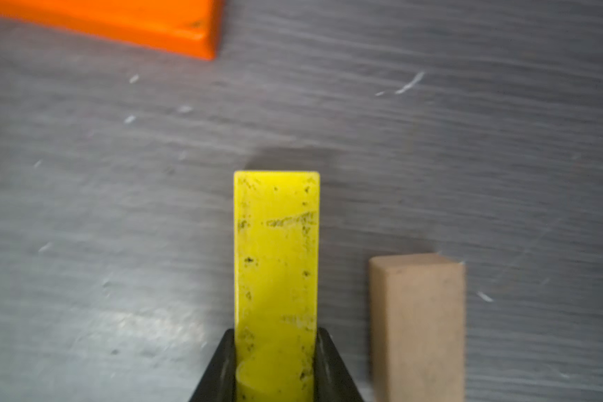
> How far does the tan block at (416, 321) sit to either side of the jaws in meters?
0.050 m right.
> Give the up/down error between the gripper's forward axis and the tan block at (416, 321), measured in the wrist camera view. Answer in meters.
0.014 m up.
> Which way and how far, horizontally and vertically, to line the fingers up with the yellow block at (276, 267) in meters?
0.001 m left, 0.037 m up.
